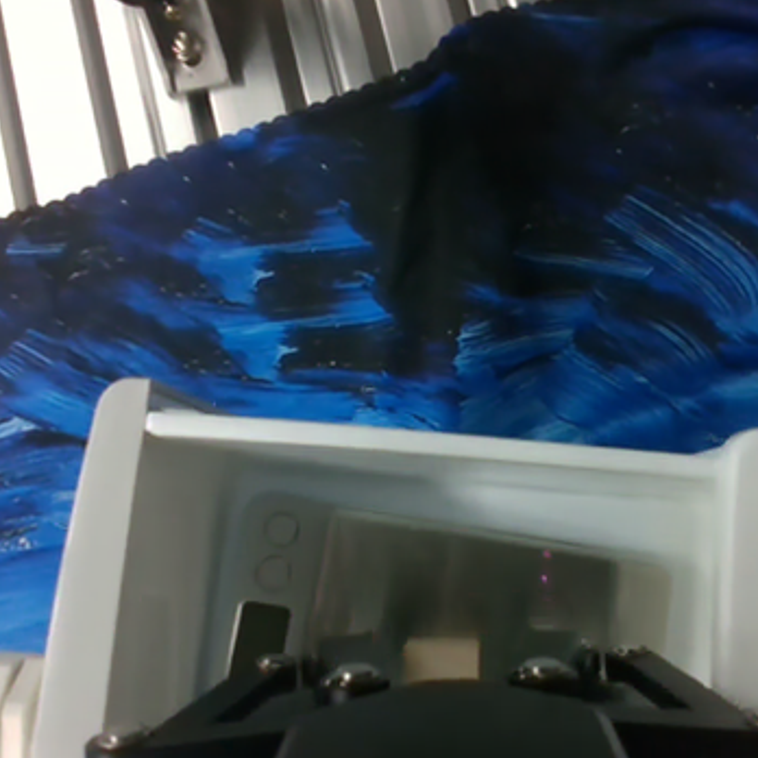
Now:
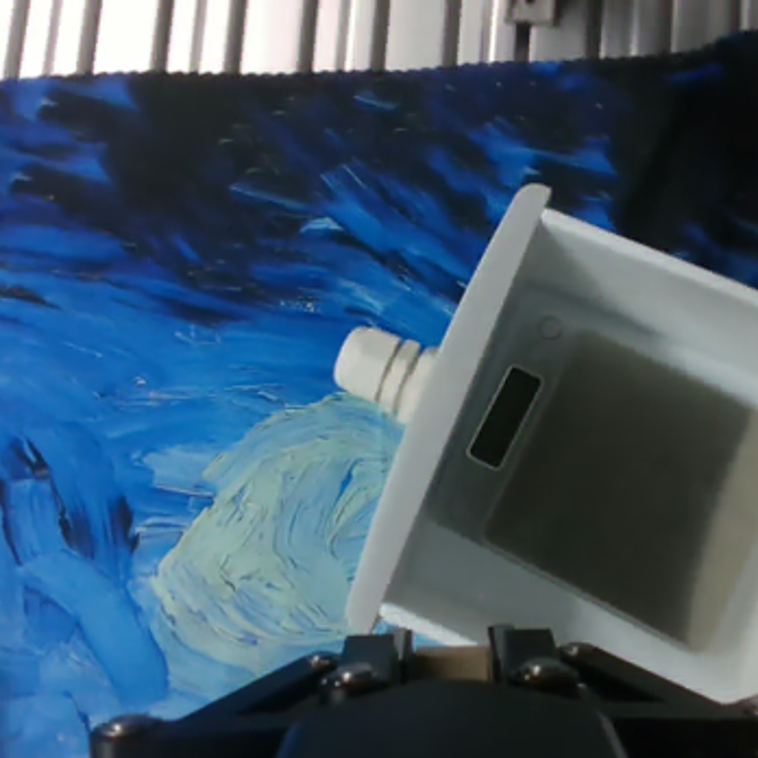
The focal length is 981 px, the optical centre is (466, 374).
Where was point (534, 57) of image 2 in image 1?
[223, 130]
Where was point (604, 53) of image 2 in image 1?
[310, 99]
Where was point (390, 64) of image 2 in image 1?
[42, 196]
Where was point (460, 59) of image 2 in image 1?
[129, 162]
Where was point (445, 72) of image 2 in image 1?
[113, 185]
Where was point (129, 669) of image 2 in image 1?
out of view
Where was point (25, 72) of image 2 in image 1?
out of view
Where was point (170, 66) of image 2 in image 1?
out of view
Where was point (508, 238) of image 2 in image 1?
[100, 478]
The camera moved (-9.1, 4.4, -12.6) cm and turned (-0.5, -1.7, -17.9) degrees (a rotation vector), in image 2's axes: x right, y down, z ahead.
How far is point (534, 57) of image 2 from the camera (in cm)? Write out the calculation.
In image 1: (223, 130)
Lens distortion: small
Corrected for the turn = (223, 130) rotated by (0.5, 1.7, 17.9) degrees = (340, 64)
Shift in x = 340 − 534 = -194 px
Pixels from centre = 340 − 466 = -126 px
Depth = (focal length × move right − pixels from centre × move ahead) ÷ shift = (981 × (-9.1) − (-126) × (-12.6)) ÷ (-194) = (-8927.1 − 1587.6) ÷ (-194) = -10514.7 ÷ (-194) = 54.2 cm
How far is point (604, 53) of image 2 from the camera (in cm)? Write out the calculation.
In image 1: (310, 99)
Lens distortion: small
Corrected for the turn = (310, 99) rotated by (0.5, 1.7, 17.9) degrees = (432, 61)
Shift in x = 432 − 604 = -172 px
Pixels from centre = 432 − 466 = -34 px
Depth = (focal length × move right − pixels from centre × move ahead) ÷ shift = (981 × (-9.1) − (-34) × (-12.6)) ÷ (-172) = (-8927.1 − 428.4) ÷ (-172) = -9355.5 ÷ (-172) = 54.4 cm
